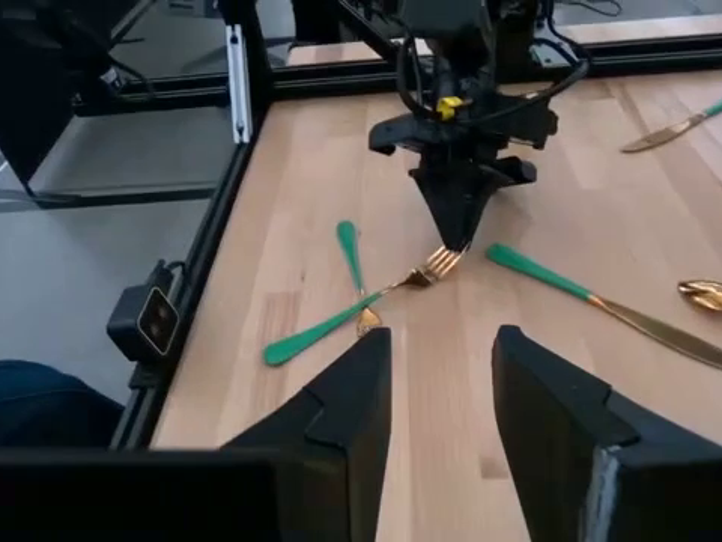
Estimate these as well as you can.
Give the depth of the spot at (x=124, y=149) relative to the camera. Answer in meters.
2.421 meters
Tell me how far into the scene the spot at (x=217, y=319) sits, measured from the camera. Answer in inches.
17.5 inches
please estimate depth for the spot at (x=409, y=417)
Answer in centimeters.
35.1 centimeters
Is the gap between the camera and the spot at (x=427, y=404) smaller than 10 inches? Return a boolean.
false
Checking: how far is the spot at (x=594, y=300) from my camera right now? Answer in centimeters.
39.7 centimeters
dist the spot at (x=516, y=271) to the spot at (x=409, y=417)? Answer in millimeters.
169 millimeters
